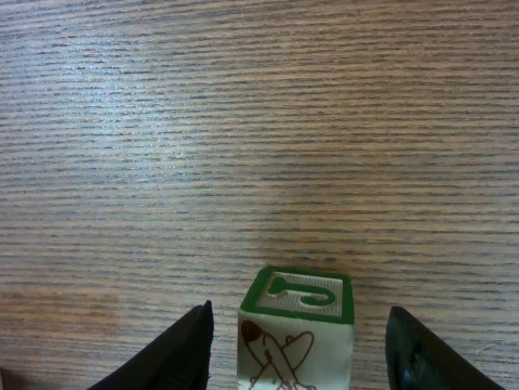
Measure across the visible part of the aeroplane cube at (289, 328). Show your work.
Physical size ≈ 2.8 cm
Opposite edges: (239, 328), (353, 328)
Size in the image = 353 - 239 = 114 px
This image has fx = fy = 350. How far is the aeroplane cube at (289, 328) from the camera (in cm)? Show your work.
Depth = focal length * physical size / size in the image = 350 * 2.8 / 114 = 8.6 cm
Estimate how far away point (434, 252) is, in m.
0.110
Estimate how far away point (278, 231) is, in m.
0.115
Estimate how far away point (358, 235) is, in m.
0.112
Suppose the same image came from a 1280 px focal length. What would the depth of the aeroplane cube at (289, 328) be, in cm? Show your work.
Depth = focal length * physical size / size in the image = 1280 * 2.8 / 114 = 31.4 cm
